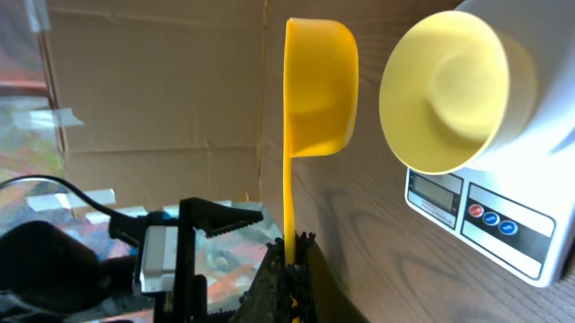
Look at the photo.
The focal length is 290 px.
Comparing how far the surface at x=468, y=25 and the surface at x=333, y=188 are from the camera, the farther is the surface at x=333, y=188.
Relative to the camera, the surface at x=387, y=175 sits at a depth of 397 mm.
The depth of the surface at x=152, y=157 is 926 mm.
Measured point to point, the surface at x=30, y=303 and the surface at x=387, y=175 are 390 mm apart.
